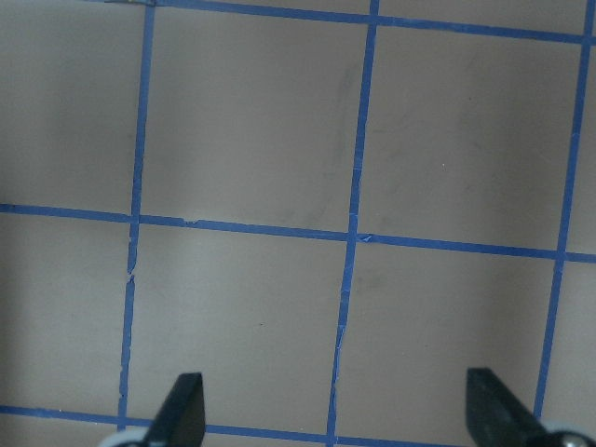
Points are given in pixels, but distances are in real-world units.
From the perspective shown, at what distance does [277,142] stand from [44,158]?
259mm

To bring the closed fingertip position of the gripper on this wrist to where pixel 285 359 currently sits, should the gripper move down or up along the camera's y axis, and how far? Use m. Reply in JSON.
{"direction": "down", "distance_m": 0.097}

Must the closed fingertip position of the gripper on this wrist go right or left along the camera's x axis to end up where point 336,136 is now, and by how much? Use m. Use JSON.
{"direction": "right", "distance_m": 0.029}

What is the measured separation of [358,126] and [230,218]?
176 millimetres

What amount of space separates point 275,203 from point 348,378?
0.218 m

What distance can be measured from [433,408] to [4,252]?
52.2 cm

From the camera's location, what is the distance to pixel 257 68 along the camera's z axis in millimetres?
472

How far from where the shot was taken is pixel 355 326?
0.494 m

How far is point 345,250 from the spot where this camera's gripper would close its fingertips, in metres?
0.331

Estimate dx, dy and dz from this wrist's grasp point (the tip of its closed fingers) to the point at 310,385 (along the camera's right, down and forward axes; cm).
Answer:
(0.1, 12.7, 33.8)

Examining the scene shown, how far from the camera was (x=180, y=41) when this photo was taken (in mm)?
470

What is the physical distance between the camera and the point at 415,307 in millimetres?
492

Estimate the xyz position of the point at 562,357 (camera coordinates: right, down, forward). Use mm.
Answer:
(304, 152, 496)

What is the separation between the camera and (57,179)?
0.481 meters

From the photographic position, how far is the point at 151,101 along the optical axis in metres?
0.475

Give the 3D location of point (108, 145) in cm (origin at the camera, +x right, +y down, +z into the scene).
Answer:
(-21.1, -8.8, 47.8)

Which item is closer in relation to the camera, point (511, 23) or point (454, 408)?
point (511, 23)

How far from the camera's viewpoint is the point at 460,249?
48.7cm

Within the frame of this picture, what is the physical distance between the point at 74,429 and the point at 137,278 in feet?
0.641

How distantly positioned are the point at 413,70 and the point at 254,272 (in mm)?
284

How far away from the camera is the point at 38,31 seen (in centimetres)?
46.9

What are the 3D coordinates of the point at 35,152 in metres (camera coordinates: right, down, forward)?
(-0.292, -0.081, 0.478)

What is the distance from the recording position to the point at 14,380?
0.498 m
